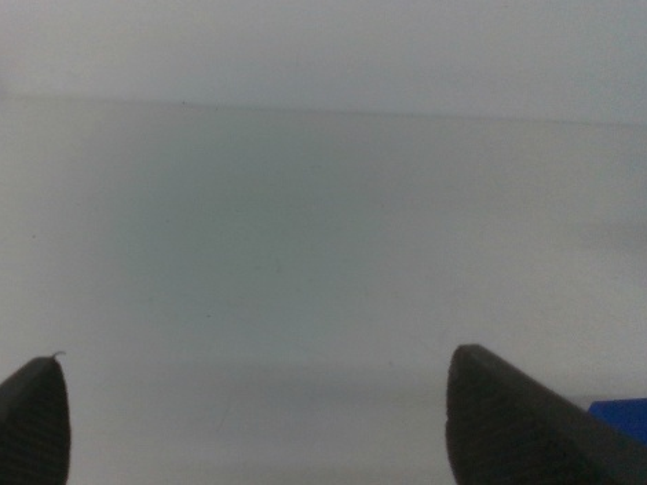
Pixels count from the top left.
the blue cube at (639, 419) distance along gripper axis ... 11.1 cm.
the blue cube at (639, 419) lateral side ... Right.
